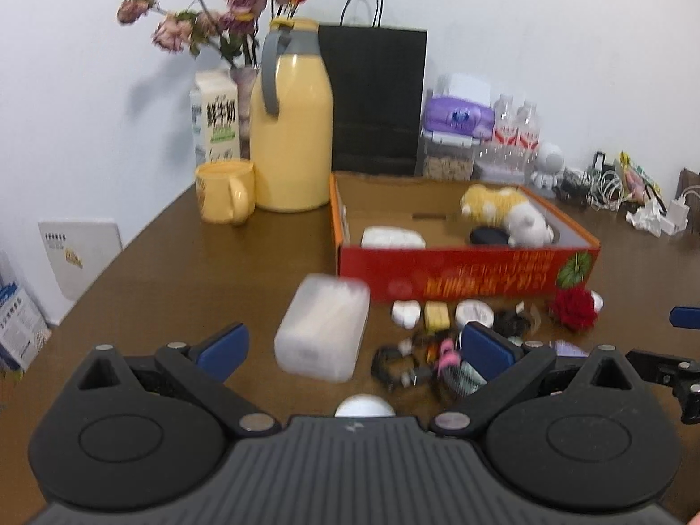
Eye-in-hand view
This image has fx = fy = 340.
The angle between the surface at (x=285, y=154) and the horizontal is 89°.
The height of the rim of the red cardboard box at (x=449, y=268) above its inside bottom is 7.1 centimetres.
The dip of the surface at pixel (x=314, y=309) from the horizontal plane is 3°.
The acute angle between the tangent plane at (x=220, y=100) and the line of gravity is 3°.
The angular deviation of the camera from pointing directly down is 58°.
